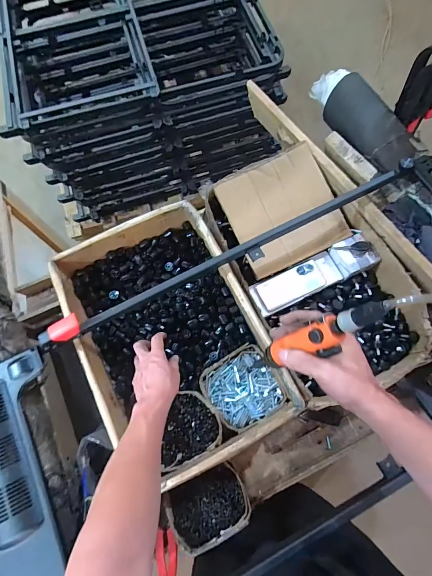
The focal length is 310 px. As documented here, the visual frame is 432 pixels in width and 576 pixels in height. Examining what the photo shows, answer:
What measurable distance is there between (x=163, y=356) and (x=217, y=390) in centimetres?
16.3

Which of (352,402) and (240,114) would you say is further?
(240,114)

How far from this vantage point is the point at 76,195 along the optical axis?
4.683ft

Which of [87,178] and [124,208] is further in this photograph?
[124,208]

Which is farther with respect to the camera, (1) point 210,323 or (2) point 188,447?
(1) point 210,323

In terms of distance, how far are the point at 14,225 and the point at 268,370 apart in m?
0.960

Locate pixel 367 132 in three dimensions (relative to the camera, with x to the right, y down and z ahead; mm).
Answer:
(395, -404, 813)

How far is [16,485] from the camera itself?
0.503 meters

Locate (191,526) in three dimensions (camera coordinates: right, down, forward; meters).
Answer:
(-0.050, 0.491, 0.643)

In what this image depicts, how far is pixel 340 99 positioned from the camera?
0.854m

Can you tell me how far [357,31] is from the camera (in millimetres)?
1808

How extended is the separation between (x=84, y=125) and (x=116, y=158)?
0.606 feet

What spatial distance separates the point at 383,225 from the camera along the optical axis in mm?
715

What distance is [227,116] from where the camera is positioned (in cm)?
130.7

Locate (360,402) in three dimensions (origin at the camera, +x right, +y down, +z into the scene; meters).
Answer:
(0.179, 0.142, 0.385)

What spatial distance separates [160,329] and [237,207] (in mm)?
353

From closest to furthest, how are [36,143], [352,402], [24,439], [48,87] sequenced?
[352,402] → [24,439] → [36,143] → [48,87]

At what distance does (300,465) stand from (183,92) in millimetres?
1278

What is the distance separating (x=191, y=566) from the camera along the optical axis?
84.1cm

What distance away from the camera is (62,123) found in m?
1.150

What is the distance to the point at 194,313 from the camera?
0.750 metres

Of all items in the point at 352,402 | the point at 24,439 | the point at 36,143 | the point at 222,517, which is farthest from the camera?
the point at 36,143

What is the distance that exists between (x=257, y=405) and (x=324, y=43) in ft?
7.145
